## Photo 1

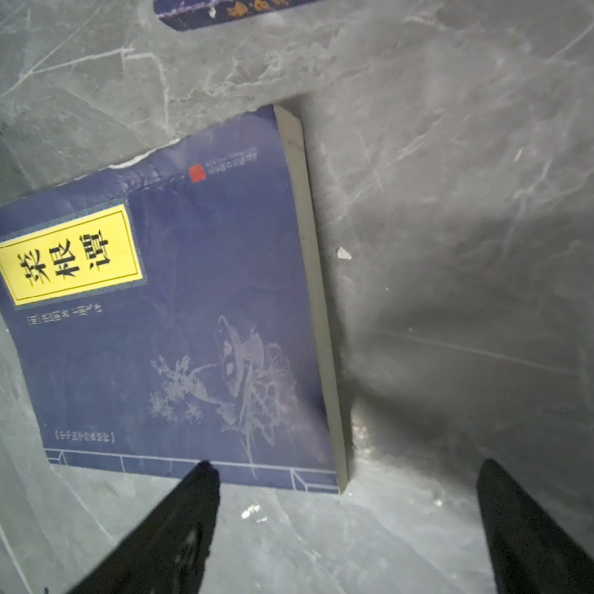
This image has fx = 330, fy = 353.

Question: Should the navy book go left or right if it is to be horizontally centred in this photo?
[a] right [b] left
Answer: a

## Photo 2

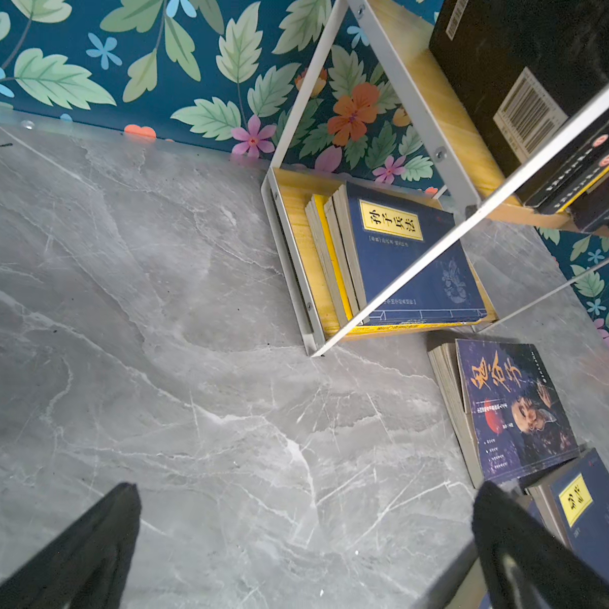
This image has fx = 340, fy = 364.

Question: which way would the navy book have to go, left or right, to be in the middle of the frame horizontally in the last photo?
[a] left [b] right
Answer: a

